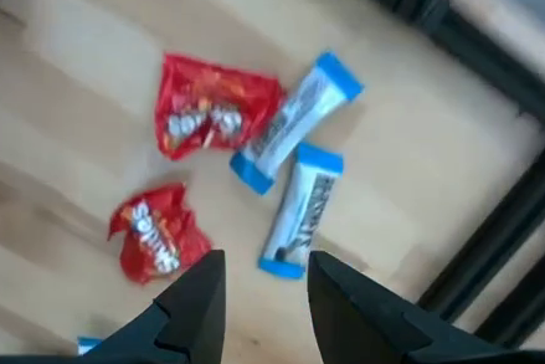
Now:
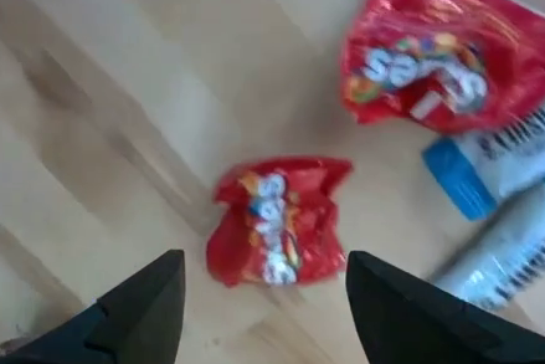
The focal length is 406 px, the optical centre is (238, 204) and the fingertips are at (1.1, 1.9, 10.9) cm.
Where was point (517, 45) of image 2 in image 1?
[245, 93]
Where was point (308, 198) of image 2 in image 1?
[166, 211]
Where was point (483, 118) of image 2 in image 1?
[246, 135]
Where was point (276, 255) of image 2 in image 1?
[163, 253]
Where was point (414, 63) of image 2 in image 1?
[191, 119]
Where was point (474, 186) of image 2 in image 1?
[258, 175]
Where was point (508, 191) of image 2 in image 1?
[272, 172]
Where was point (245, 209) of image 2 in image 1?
[131, 230]
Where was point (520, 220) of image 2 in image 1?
[293, 186]
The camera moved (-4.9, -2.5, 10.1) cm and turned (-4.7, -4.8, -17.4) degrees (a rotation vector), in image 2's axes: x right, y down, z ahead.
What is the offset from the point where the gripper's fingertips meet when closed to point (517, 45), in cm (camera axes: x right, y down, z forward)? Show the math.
Match in image 1: (245, 93)
Lens distortion: small
Corrected for the turn = (245, 93) rotated by (4.7, 4.8, 17.4) degrees = (319, 68)
Shift in x = 319 - 517 = -198 px
Pixels from centre = 319 - 238 = 81 px
Depth = (focal length · move right - pixels from centre · move ahead) / shift = (406 · (-4.9) - 81 · 10.1) / (-198) = (-1989.4 - 818.1) / (-198) = -2807.5 / (-198) = 14.2 cm
Right of the camera = (x - centre x) · depth / focal length = (517 - 238) · 14.2 / 406 = 9.8 cm
Down from the camera = (y - centre y) · depth / focal length = (45 - 204) · 14.2 / 406 = -5.6 cm
From the fingertips = (right, down, depth) - fingertips = (9.8, -5.6, 14.2) - (1.1, 1.9, 10.9) = (8.7, -7.5, 3.3) cm
Is that point where the fingertips would close? no
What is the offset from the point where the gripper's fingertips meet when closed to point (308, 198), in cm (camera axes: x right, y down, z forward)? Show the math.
Match in image 1: (166, 211)
Lens distortion: small
Corrected for the turn = (166, 211) rotated by (4.7, 4.8, 17.4) degrees = (206, 162)
Shift in x = 206 - 308 = -102 px
Pixels from centre = 206 - 238 = -32 px
Depth = (focal length · move right - pixels from centre · move ahead) / shift = (406 · (-4.9) - (-32) · 10.1) / (-102) = (-1989.4 - (-323.2)) / (-102) = -1666.2 / (-102) = 16.3 cm
Right of the camera = (x - centre x) · depth / focal length = (308 - 238) · 16.3 / 406 = 2.8 cm
Down from the camera = (y - centre y) · depth / focal length = (198 - 204) · 16.3 / 406 = -0.2 cm
From the fingertips = (right, down, depth) - fingertips = (2.8, -0.2, 16.3) - (1.1, 1.9, 10.9) = (1.7, -2.1, 5.4) cm
Is that point where the fingertips would close? no
